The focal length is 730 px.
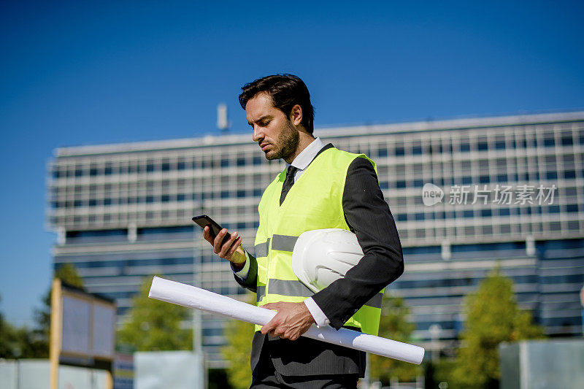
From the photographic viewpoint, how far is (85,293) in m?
12.7

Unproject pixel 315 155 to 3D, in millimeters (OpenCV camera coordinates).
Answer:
(90, -147, 2789)

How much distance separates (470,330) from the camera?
48.2 meters

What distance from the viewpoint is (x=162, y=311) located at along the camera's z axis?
55594 millimetres

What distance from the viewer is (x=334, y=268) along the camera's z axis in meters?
2.45

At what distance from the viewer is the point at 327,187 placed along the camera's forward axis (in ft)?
8.49

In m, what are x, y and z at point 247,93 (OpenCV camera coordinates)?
(-0.17, -0.38, 2.76)

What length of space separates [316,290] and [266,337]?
27 cm

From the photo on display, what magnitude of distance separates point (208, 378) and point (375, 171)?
2657 inches

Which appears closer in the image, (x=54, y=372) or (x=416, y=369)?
(x=54, y=372)

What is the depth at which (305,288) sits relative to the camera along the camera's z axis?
2.57 meters

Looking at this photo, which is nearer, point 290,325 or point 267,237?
point 290,325

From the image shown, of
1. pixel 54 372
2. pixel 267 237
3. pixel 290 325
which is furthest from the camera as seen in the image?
pixel 54 372

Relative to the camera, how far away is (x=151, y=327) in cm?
5538

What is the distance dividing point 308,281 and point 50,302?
51.1 m

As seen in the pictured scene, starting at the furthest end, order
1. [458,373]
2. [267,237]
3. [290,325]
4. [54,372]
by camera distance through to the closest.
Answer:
[458,373]
[54,372]
[267,237]
[290,325]

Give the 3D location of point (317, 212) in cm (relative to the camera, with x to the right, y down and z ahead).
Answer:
(9, 6, 259)

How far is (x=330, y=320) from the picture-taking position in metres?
2.37

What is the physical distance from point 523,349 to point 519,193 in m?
8.72

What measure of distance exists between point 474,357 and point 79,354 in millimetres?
39690

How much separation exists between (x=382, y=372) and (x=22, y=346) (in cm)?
2523

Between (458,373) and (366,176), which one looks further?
(458,373)

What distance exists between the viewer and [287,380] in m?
2.51
